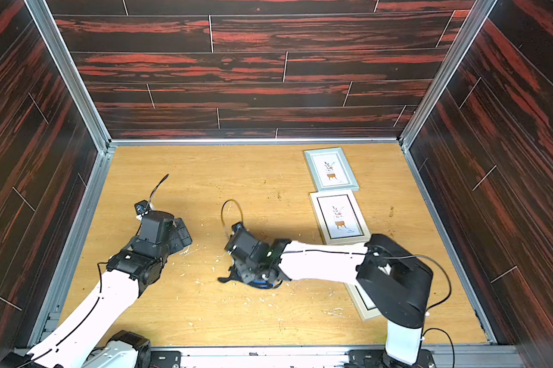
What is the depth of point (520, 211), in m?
0.749
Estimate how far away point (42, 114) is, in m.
0.888
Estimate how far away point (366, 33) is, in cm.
91.2
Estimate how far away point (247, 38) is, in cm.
92.1
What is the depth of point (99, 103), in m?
1.128
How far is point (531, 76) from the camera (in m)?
0.715
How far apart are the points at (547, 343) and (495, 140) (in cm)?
47.6
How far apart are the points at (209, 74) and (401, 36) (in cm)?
58.6
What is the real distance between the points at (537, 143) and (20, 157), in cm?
122.6
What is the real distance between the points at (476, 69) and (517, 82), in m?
0.155
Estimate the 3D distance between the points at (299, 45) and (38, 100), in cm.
76.0
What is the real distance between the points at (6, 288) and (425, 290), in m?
0.887
